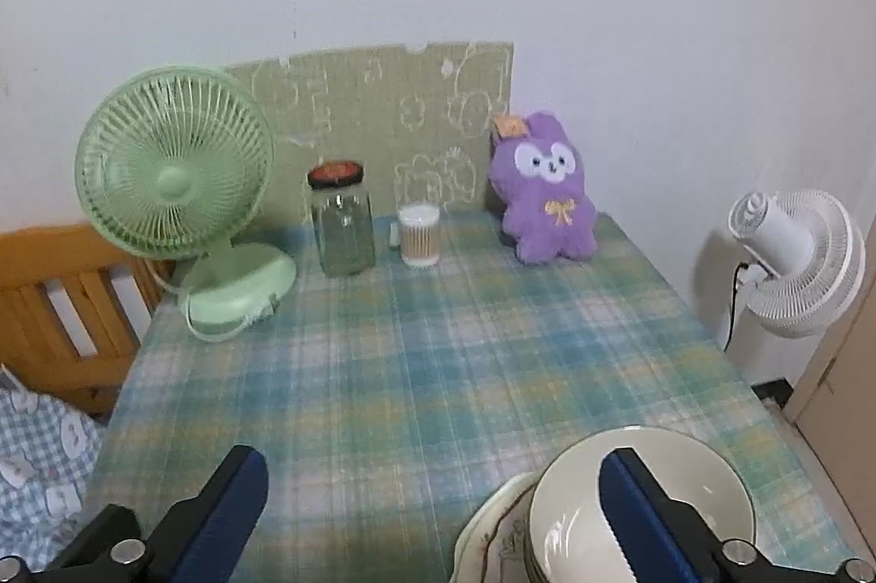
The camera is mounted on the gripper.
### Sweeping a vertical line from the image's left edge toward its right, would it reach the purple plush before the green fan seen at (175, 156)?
no

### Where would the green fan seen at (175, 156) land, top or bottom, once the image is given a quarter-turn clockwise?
top

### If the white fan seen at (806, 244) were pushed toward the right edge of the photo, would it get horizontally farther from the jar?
yes

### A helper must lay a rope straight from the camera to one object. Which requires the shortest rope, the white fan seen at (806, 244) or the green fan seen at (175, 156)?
the green fan

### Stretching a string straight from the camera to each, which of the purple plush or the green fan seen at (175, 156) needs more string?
the purple plush

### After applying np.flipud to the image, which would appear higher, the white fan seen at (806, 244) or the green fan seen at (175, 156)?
the white fan

